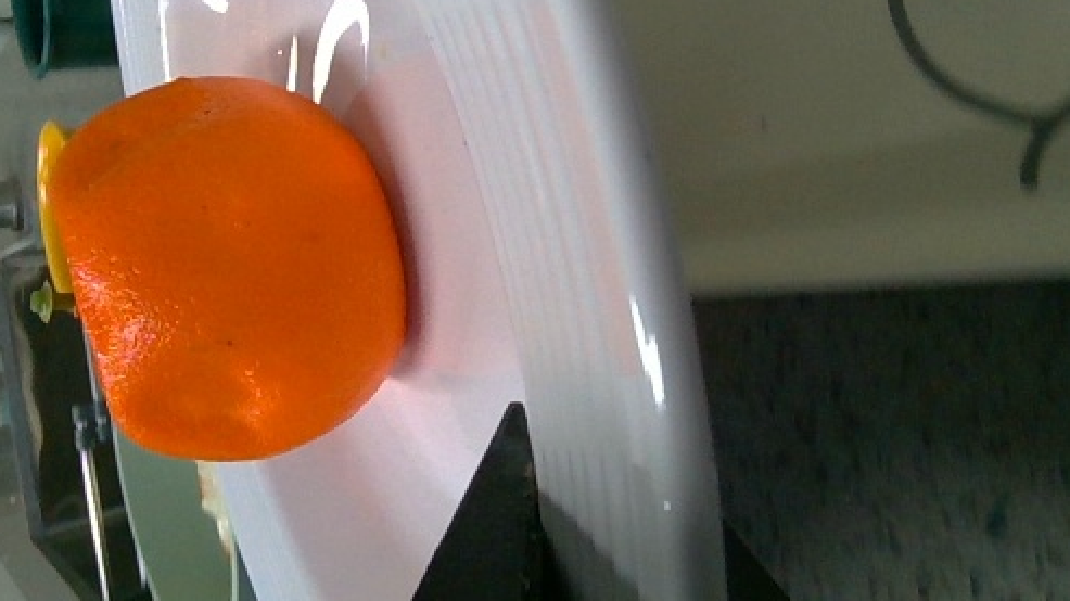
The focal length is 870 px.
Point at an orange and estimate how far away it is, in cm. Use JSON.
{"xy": [220, 209], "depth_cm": 14.8}
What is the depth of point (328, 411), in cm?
15.6
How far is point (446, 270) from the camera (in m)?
0.158
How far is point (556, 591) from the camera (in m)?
0.078
